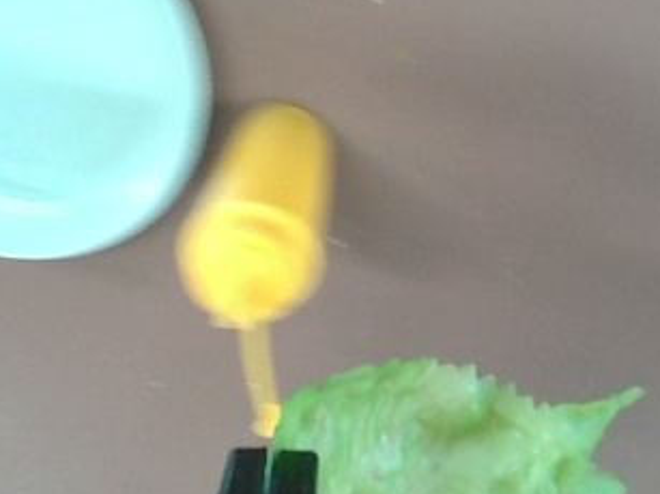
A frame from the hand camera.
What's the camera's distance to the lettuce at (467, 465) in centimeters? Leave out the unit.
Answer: 17.2
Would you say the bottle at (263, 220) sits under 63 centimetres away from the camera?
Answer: Yes
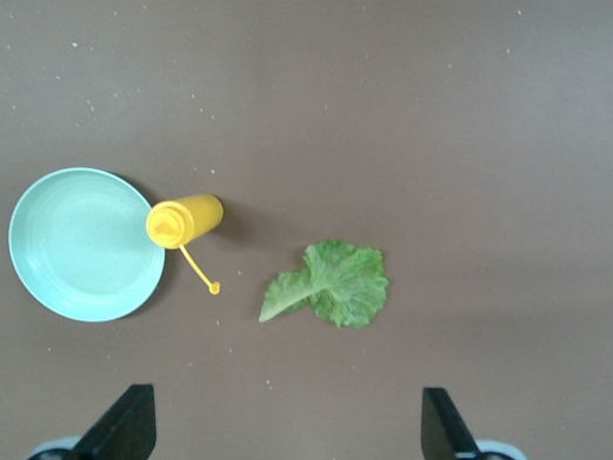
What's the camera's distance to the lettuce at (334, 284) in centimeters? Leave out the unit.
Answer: 58.1
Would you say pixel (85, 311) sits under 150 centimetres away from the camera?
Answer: Yes
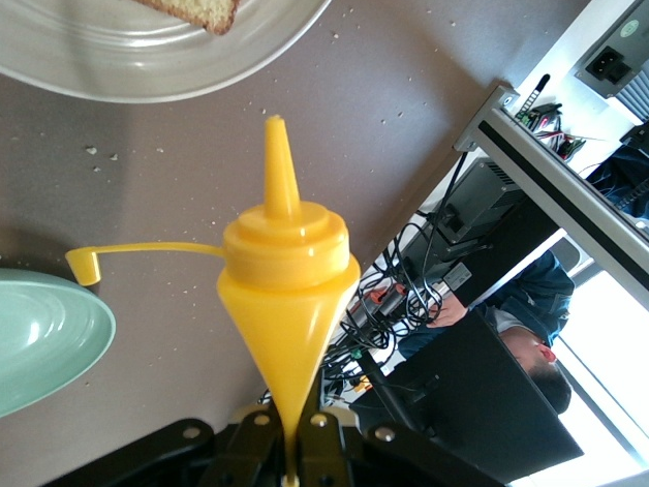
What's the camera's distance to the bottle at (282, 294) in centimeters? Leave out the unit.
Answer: 12.3
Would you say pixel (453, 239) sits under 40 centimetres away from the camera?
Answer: No
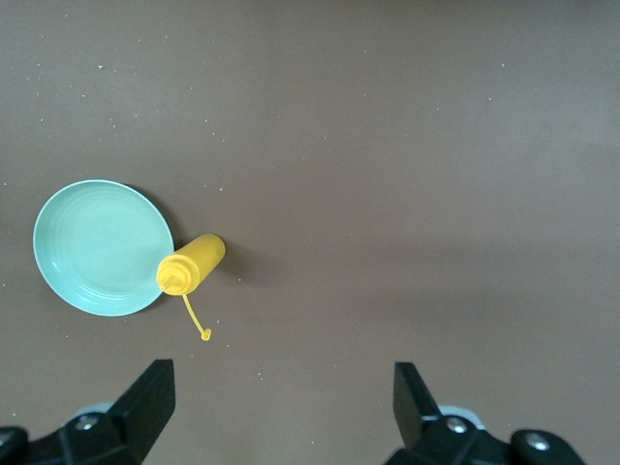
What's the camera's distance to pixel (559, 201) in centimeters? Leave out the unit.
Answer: 54.1
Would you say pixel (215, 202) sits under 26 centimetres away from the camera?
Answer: No
